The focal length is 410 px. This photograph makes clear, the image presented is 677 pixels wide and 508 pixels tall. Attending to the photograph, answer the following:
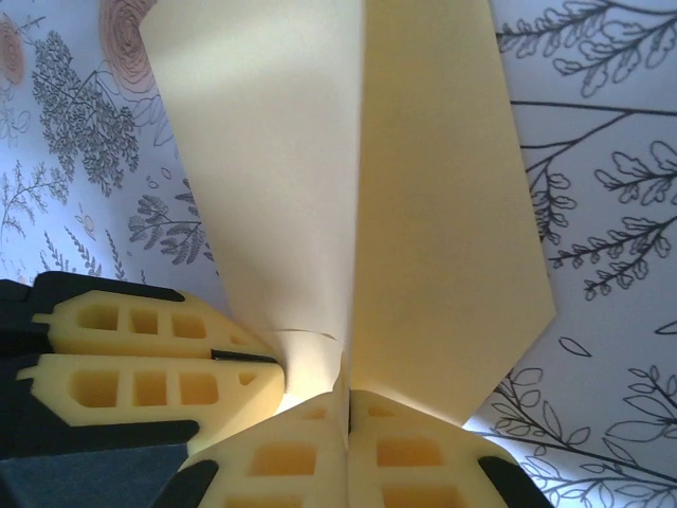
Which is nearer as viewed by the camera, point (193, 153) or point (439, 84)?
point (439, 84)

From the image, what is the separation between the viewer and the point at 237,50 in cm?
10.6

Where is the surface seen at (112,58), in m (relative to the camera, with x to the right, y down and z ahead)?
(-0.081, -0.069, 0.144)

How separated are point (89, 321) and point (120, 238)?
2.79 inches

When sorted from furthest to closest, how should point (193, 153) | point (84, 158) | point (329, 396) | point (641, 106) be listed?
point (84, 158), point (193, 153), point (329, 396), point (641, 106)

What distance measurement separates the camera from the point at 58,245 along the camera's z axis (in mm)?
213

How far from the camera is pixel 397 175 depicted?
0.09 metres

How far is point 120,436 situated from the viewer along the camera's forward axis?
0.279 ft

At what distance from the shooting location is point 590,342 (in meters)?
0.08

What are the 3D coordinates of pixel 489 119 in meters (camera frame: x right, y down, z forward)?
(0.027, -0.025, 0.076)

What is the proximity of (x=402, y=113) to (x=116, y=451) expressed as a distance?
0.09 m

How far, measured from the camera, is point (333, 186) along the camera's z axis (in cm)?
9.8

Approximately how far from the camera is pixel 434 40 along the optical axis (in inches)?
3.03

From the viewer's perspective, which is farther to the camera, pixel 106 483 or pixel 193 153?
pixel 193 153

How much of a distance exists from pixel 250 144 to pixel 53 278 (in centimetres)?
6.6

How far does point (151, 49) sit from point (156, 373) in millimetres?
99

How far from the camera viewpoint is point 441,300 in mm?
89

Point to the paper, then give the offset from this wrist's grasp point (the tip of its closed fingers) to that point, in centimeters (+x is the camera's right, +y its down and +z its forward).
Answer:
(434, 212), offset (1.8, -4.4, -0.8)
